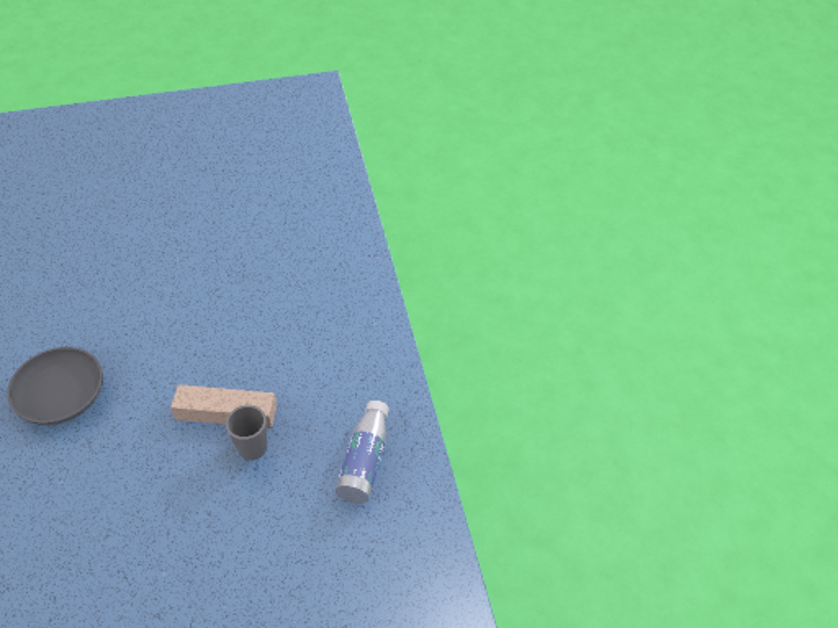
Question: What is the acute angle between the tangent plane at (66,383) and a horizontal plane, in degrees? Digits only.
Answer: 0

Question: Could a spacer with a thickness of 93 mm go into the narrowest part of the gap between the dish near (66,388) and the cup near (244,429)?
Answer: yes

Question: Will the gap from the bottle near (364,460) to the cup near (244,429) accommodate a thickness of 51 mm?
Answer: yes

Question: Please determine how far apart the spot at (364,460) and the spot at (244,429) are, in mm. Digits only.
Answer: 173

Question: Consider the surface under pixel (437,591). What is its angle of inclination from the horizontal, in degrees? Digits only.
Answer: 0

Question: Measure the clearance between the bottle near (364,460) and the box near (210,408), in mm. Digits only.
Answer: 114

